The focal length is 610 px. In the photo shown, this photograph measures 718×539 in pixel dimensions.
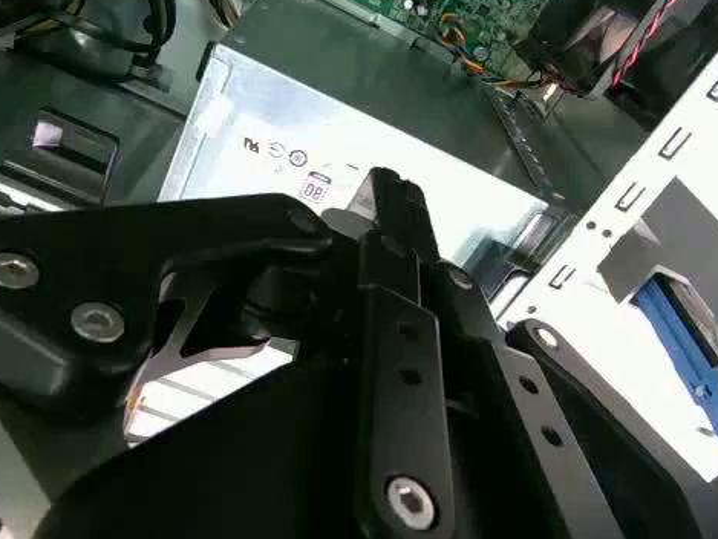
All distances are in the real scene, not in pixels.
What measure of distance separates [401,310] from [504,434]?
0.025 meters

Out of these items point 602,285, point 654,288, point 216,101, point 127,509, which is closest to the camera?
point 127,509

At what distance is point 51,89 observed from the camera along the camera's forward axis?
316 millimetres

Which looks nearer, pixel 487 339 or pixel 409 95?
pixel 487 339

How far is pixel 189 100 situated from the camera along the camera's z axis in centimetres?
35.5

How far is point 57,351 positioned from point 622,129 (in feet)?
0.687

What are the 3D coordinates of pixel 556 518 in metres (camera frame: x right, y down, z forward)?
(0.022, 0.028, 0.069)

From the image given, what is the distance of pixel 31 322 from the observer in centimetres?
6.8

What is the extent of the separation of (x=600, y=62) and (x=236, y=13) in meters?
0.189

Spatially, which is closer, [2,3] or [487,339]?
[487,339]

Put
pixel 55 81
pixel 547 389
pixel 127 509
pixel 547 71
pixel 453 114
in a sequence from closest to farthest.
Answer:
pixel 127 509 < pixel 547 389 < pixel 547 71 < pixel 453 114 < pixel 55 81

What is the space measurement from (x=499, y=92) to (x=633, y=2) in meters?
0.137

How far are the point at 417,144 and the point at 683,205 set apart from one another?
8.67 inches

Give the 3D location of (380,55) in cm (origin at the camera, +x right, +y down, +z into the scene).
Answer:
(1.0, -10.3, 28.7)

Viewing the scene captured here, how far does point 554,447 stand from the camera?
0.264 feet

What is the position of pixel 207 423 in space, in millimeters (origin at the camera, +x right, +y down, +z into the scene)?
(-18, 18, 73)

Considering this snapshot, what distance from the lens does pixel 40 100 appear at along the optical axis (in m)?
0.301

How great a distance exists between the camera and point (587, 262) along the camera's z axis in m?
0.221

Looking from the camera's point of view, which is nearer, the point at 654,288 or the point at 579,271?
the point at 579,271

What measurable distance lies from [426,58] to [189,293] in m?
0.274

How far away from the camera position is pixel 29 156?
0.713ft

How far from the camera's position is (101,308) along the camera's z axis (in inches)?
2.92

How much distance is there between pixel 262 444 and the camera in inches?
2.87
